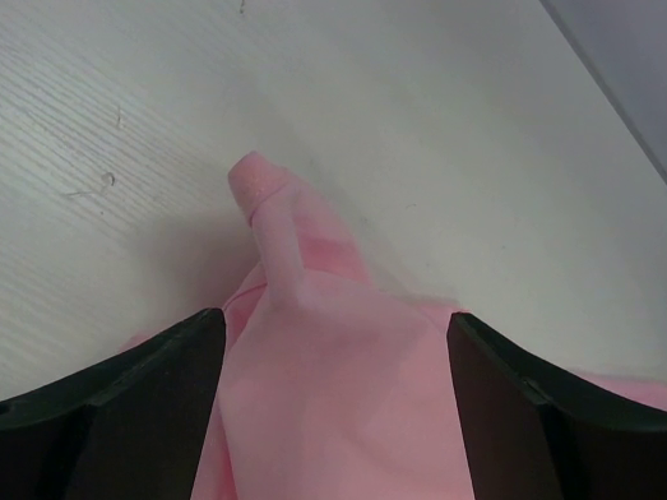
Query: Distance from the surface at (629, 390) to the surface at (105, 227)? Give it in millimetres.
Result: 443
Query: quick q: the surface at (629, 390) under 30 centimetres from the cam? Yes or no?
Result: No.
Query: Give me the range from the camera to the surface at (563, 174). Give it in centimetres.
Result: 39.2
